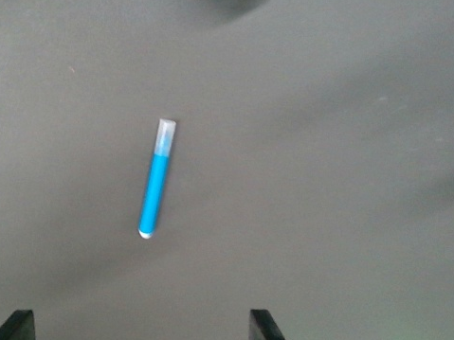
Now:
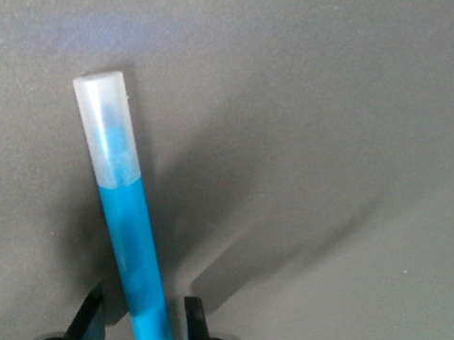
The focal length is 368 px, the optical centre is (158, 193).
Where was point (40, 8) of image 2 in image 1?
[156, 95]
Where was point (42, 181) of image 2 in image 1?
[133, 145]
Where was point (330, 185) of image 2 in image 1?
[229, 184]
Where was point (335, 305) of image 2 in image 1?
[219, 236]
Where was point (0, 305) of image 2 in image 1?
[97, 184]
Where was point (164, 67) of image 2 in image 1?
[185, 124]
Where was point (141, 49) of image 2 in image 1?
[180, 117]
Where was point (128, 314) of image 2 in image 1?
[139, 206]
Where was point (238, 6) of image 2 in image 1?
[214, 115]
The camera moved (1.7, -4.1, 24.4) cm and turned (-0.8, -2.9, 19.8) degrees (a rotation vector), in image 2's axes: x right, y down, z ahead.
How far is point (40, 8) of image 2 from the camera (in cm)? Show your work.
Match in image 1: (156, 95)
Lens distortion: small
With the camera's turn undone = (156, 95) rotated by (0.8, 2.9, -19.8) degrees = (140, 93)
Shift in x = 140 - 40 = 100 px
Pixels from centre = 140 - 158 = -18 px
Depth = (focal length * move right - pixels from centre * move ahead) / shift = (368 * 1.7 - (-18) * 24.4) / 100 = (625.6 - (-439.2)) / 100 = 1064.8 / 100 = 10.6 cm
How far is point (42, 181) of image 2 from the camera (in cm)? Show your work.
Match in image 1: (133, 145)
Lens distortion: small
With the camera's turn undone = (133, 145) rotated by (0.8, 2.9, -19.8) degrees = (136, 148)
Shift in x = 136 - 42 = 94 px
Pixels from centre = 136 - 158 = -22 px
Depth = (focal length * move right - pixels from centre * move ahead) / shift = (368 * 1.7 - (-22) * 24.4) / 94 = (625.6 - (-536.8)) / 94 = 1162.4 / 94 = 12.4 cm
